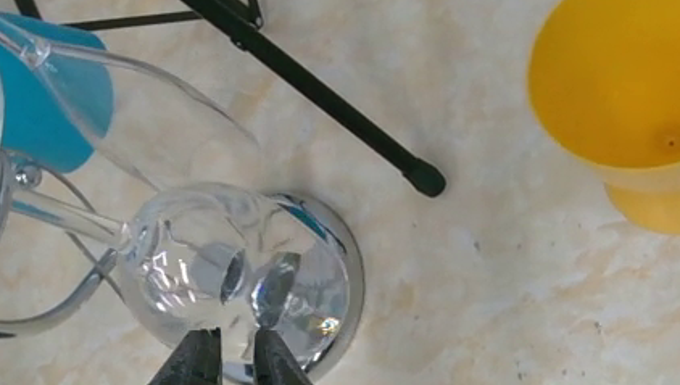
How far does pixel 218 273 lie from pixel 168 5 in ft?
1.416

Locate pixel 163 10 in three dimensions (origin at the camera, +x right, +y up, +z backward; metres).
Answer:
(-0.161, 0.164, -0.627)

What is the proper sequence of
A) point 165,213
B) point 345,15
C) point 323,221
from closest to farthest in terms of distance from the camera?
point 165,213
point 323,221
point 345,15

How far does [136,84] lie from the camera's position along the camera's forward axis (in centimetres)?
34.3

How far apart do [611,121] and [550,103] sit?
2.57 inches

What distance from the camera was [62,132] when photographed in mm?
362

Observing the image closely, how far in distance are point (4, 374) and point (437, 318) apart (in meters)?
0.442

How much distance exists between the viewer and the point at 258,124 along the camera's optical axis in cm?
55.1

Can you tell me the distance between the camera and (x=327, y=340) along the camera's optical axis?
46.7 cm

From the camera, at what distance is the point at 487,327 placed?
0.437m

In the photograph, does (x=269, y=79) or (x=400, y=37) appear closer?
(x=400, y=37)

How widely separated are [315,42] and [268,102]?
57 millimetres

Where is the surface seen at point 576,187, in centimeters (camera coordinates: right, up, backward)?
(13.7, 0.2, -43.2)

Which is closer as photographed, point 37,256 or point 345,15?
point 345,15

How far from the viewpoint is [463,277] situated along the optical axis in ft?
1.479

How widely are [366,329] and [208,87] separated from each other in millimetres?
247

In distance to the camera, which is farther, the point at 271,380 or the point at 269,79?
the point at 269,79

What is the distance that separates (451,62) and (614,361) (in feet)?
0.703

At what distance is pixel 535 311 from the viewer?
0.426 meters

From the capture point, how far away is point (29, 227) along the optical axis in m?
0.660

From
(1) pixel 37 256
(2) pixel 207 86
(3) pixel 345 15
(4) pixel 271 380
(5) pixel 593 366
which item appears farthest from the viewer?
(1) pixel 37 256

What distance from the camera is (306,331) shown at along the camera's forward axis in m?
0.465

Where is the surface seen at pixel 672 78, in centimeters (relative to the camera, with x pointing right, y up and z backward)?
(14.9, 5.1, -34.1)
